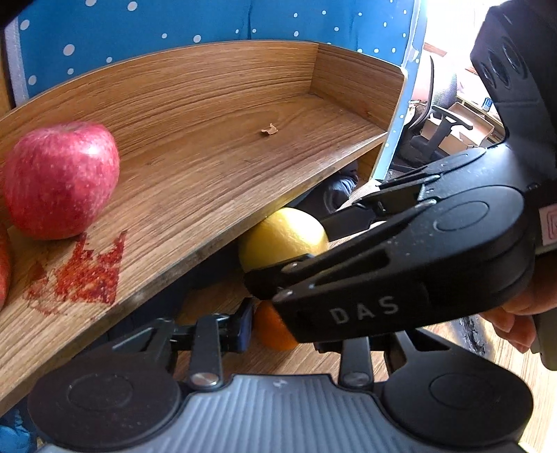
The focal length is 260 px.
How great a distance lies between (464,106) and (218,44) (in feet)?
5.77

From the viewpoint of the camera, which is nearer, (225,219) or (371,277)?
(371,277)

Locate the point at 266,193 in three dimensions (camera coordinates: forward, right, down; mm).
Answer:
(147, -8, -28)

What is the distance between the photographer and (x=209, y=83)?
0.17 meters

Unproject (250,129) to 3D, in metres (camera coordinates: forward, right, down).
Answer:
(0.190, -0.024, -0.088)

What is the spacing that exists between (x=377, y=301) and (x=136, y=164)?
0.16 metres

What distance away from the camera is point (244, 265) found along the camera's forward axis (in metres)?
0.15

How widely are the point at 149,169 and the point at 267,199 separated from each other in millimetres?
80

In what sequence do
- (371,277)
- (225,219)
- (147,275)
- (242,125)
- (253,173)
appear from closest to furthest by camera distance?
(371,277) < (147,275) < (225,219) < (253,173) < (242,125)

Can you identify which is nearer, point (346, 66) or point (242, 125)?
point (242, 125)

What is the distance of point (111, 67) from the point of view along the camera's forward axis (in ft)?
0.34

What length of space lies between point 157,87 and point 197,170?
2.74 inches

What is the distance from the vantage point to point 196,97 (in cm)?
16.9

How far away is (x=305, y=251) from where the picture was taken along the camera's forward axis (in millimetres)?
146

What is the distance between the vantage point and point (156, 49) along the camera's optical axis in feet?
0.42

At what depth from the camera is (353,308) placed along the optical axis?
0.227ft

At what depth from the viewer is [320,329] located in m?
0.08

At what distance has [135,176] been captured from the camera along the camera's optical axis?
0.14 m

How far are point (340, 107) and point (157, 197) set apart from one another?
219 mm

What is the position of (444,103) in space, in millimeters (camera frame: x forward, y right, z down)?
(1126, 954, -801)

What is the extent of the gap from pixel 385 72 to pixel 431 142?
46.92 inches

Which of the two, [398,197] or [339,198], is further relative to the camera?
[339,198]

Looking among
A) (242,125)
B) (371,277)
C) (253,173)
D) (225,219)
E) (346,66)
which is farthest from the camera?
(346,66)
